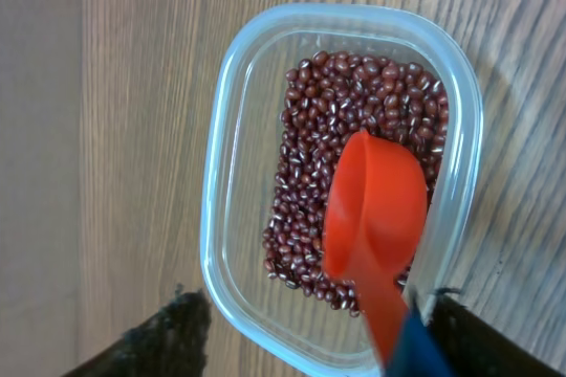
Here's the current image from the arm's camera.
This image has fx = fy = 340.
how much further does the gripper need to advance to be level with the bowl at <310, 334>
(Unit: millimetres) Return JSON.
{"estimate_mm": 53}
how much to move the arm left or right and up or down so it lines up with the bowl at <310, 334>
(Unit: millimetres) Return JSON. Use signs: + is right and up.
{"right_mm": -6, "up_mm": -67}
